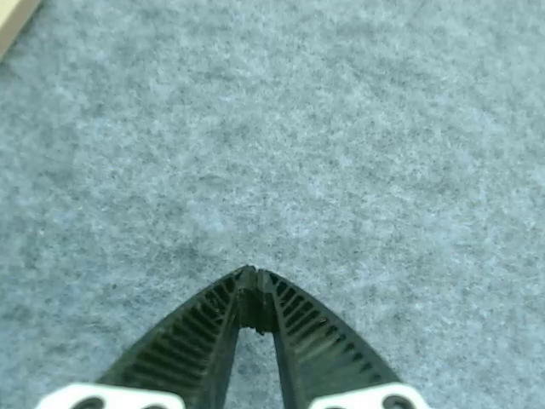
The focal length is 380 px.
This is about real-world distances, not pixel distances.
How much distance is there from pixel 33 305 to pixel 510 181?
0.596 feet

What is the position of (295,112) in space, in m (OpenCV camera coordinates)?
(0.005, -0.035, 0.148)

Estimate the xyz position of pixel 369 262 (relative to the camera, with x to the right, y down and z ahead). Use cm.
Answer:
(3.2, 2.2, 14.3)

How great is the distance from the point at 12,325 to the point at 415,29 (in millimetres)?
186

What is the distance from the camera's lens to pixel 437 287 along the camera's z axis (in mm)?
146

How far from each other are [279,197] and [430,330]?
0.07m

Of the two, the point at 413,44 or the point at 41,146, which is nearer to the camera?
the point at 41,146

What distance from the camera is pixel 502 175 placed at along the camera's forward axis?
0.16 meters

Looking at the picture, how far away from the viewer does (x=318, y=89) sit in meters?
0.15

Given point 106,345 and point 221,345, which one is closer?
point 221,345

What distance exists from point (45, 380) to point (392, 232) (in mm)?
125

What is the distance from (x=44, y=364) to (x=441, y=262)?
140 millimetres

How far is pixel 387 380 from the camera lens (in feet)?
0.26

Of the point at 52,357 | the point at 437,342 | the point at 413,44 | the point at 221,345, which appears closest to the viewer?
the point at 221,345

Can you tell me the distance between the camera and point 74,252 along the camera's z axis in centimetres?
12.4

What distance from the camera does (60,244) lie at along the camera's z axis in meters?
0.12

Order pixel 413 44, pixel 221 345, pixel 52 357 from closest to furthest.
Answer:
1. pixel 221 345
2. pixel 52 357
3. pixel 413 44

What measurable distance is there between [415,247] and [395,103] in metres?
0.06

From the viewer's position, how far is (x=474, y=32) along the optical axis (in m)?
0.17

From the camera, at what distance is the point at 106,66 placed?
0.448ft

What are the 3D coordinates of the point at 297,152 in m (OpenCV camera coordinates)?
(0.006, -0.020, 0.145)

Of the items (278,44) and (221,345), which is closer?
(221,345)

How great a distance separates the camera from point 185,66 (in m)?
0.14
